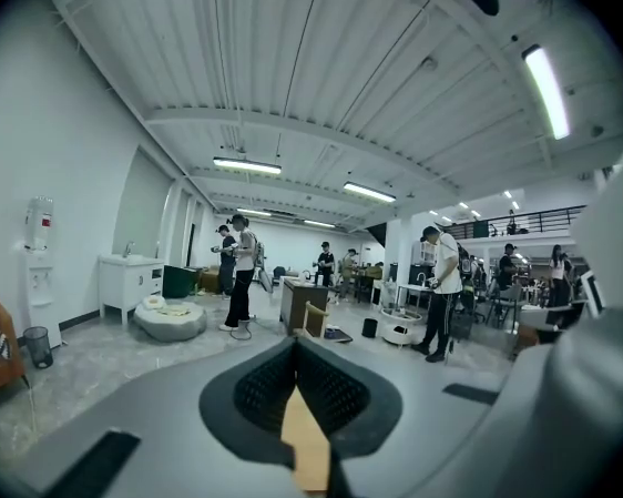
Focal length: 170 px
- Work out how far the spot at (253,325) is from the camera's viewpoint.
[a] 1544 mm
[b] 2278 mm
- [b]
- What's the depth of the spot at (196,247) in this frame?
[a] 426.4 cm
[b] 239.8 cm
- [a]
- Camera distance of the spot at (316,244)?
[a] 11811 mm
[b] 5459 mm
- [b]
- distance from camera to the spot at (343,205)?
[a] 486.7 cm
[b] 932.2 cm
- [a]
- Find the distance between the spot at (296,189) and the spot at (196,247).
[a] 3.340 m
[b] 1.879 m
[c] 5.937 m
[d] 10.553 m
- [a]
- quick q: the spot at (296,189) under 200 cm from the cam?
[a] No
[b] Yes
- [a]
